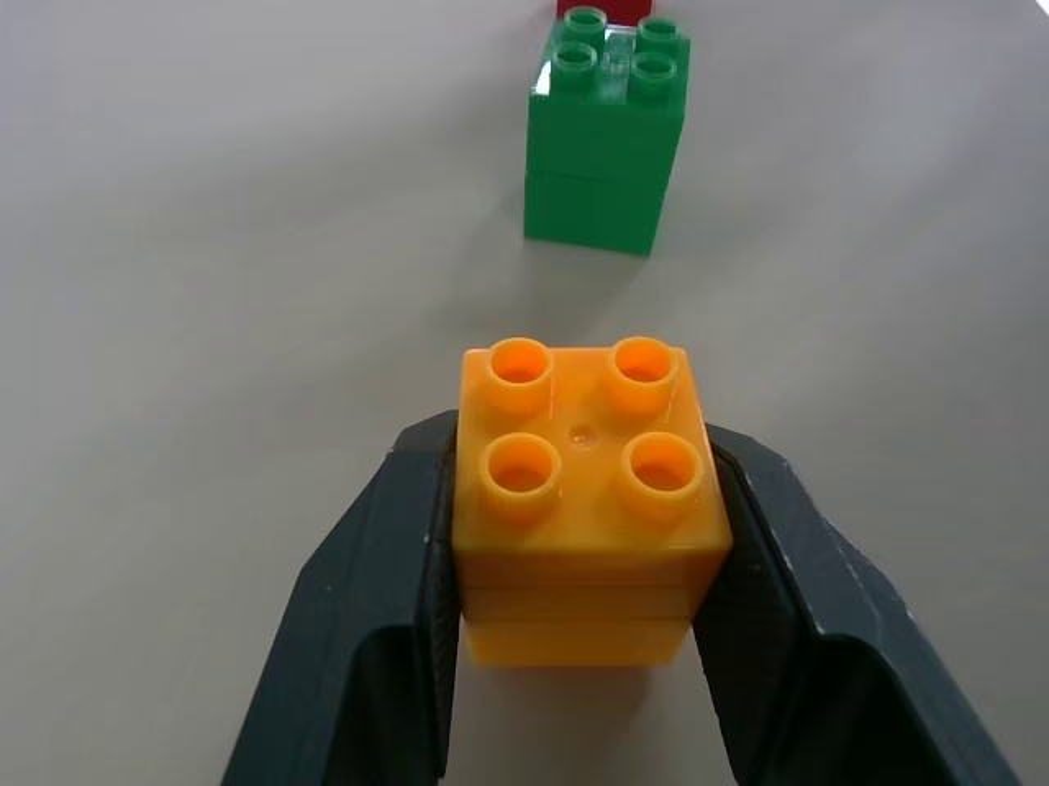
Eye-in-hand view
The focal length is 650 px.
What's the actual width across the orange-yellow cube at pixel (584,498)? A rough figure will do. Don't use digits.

three centimetres

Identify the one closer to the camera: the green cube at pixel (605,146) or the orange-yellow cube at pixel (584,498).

the orange-yellow cube

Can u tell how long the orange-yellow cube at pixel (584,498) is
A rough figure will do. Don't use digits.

four centimetres

